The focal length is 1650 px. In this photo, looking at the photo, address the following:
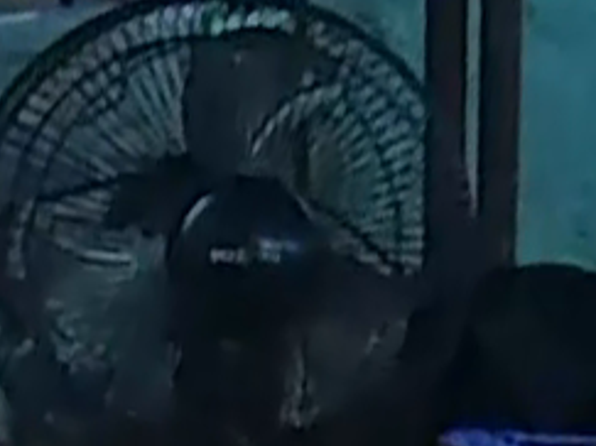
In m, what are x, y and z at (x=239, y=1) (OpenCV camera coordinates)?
(-0.033, -0.124, 0.931)

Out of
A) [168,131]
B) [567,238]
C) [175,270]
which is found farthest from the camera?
[567,238]

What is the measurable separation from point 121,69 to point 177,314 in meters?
0.138

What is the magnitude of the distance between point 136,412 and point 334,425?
0.119 m

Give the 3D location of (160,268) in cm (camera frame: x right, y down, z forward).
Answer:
(-7.3, 2.4, 87.8)

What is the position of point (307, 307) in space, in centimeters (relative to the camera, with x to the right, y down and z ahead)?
(0.5, 4.5, 88.3)

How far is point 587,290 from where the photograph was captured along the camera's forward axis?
1.045 metres

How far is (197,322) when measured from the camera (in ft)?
2.944

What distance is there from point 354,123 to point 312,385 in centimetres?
15.8

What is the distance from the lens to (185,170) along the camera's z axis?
85.4 centimetres

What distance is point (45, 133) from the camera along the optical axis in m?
0.989

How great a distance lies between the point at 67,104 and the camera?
37.66 inches

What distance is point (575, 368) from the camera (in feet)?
3.258

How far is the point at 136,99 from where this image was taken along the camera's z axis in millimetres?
922

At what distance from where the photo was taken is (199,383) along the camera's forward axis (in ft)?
3.091

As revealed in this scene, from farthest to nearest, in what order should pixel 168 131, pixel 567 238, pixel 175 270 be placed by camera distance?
pixel 567 238 → pixel 168 131 → pixel 175 270

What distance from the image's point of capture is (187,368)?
3.059ft

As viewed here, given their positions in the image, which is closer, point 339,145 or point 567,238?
point 339,145

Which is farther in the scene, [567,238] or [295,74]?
[567,238]

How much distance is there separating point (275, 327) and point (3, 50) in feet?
0.938

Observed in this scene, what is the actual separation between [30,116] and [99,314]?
156 mm

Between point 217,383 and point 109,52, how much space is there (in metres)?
0.199

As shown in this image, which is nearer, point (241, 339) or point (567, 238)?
point (241, 339)
